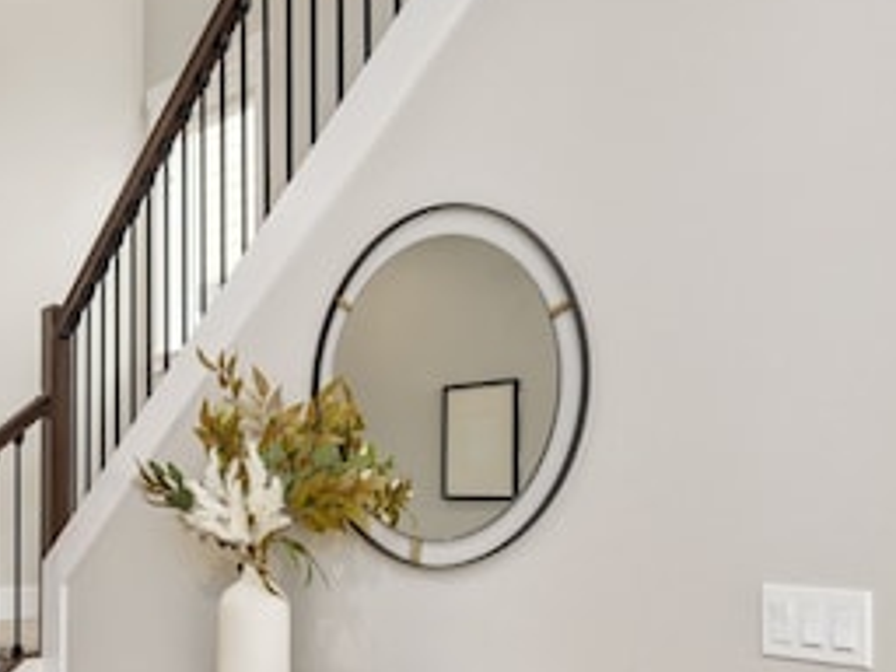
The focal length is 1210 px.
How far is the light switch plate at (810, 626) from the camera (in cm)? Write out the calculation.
Opposite edges: (760, 626), (873, 626)
Real span ≈ 16.8 cm
Span in pixels = 873 − 760 = 113 px
Distance from the camera = focal length × real span ÷ span in pixels = 1210 × 16.8 ÷ 113 = 179.9 cm
